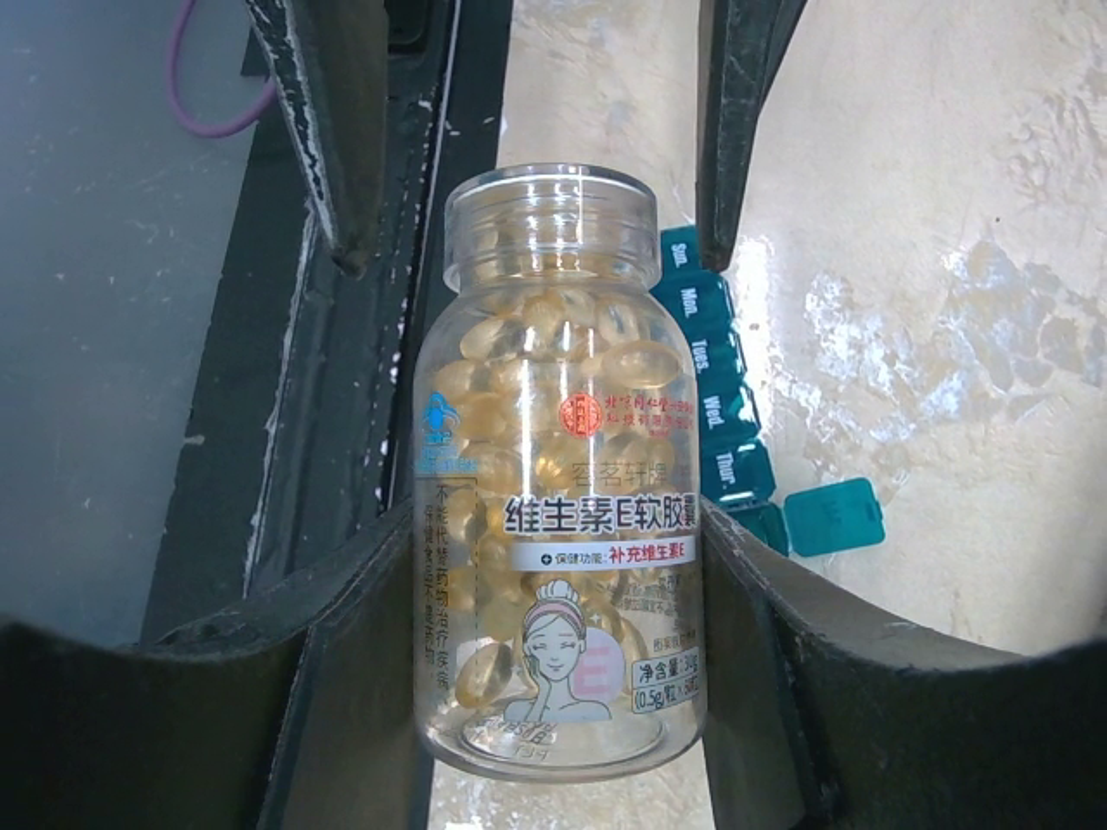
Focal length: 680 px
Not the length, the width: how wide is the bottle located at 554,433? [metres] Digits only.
0.05
